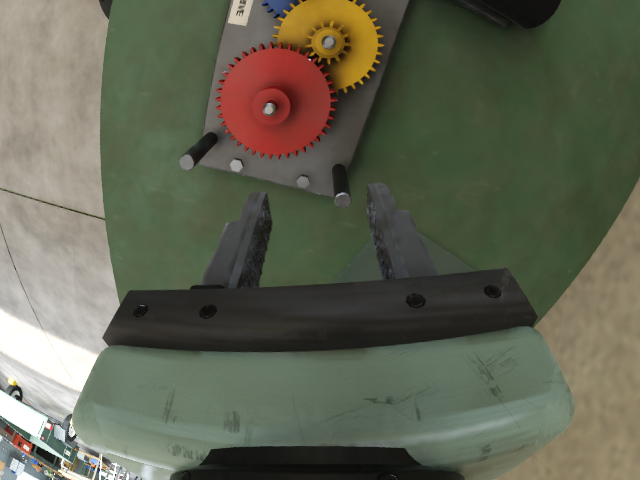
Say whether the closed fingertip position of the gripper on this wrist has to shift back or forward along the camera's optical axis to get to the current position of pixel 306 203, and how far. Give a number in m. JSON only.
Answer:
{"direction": "forward", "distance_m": 0.134}

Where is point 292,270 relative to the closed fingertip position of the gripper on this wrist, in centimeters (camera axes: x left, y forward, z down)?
(2.9, 18.2, 5.2)

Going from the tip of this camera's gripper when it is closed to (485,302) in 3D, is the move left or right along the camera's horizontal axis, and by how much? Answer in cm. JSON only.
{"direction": "right", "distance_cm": 4.1}

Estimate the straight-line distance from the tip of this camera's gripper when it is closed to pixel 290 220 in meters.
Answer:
0.148

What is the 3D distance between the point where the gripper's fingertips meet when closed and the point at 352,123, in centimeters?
11.4

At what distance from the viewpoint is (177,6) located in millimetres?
189

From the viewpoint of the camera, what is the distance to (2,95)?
0.866 metres

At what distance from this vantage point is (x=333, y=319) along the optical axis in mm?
69

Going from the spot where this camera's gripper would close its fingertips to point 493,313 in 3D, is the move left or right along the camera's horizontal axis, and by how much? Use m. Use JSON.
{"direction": "right", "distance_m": 0.041}

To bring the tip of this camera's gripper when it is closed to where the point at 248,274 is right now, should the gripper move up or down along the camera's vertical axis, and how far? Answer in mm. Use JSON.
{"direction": "down", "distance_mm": 31}

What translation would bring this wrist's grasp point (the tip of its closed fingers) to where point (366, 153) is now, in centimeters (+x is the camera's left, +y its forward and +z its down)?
(-4.2, 10.5, -5.8)

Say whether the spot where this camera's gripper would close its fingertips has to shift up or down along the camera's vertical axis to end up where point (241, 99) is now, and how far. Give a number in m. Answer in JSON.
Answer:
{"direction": "up", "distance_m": 0.076}

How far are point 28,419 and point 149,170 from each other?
496.4cm

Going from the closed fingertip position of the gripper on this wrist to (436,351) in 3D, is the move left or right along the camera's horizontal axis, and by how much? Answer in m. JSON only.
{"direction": "right", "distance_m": 0.024}

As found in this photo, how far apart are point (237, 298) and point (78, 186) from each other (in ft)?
5.308

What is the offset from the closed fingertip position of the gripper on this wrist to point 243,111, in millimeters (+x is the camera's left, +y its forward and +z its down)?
(51, 34, -69)

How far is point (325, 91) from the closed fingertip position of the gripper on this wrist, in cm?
8.3

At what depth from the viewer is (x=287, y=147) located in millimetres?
213

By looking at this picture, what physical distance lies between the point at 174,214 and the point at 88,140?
4.002 feet

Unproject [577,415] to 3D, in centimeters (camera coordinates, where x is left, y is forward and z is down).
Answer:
(-43.8, 34.7, 29.8)
